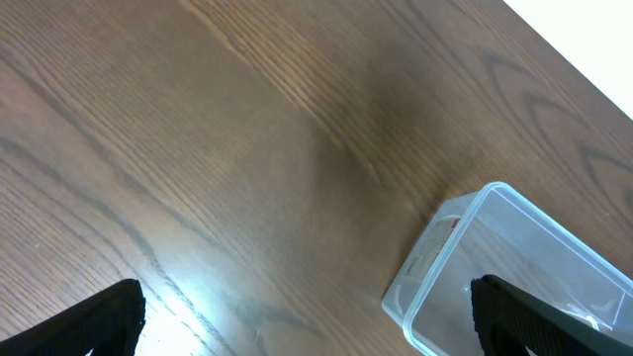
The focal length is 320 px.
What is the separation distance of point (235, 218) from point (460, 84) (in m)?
0.355

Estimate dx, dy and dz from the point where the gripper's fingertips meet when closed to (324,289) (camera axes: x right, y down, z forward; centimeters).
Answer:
(0.8, 9.7, 28.2)

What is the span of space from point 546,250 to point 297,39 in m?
0.440

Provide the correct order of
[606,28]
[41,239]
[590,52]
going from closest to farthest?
[41,239] < [606,28] < [590,52]

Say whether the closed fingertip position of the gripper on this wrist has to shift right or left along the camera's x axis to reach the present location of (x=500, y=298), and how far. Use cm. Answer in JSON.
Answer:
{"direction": "right", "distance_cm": 4.8}

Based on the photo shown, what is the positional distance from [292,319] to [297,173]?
0.558ft

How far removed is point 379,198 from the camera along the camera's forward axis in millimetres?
406

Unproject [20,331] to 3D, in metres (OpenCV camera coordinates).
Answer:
(-0.302, 0.155, 0.322)

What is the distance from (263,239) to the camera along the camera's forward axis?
0.374 m

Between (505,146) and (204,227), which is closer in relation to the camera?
(204,227)

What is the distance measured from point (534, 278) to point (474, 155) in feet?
0.593

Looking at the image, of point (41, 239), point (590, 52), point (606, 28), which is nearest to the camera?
point (41, 239)

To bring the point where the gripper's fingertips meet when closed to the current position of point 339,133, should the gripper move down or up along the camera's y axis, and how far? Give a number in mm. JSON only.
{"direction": "up", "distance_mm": 90}

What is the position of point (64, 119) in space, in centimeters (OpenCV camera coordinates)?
(-28.6, -6.7, 35.8)

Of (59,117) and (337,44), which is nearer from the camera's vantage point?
(59,117)

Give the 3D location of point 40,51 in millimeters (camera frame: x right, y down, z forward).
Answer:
(-320, -145, 364)

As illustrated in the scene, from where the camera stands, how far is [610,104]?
19.27 inches

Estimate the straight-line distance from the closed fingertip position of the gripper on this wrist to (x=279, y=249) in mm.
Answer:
288

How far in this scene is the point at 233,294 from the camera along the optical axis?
36.0 centimetres

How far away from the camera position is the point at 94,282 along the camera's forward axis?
339 mm

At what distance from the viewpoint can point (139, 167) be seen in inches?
14.32

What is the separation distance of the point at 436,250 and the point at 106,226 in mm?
353

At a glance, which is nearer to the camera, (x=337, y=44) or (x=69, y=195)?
(x=69, y=195)

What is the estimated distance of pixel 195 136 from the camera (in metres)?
0.379

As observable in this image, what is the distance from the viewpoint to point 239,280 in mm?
363

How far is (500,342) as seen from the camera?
84 millimetres

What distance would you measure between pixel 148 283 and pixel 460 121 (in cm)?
43.8
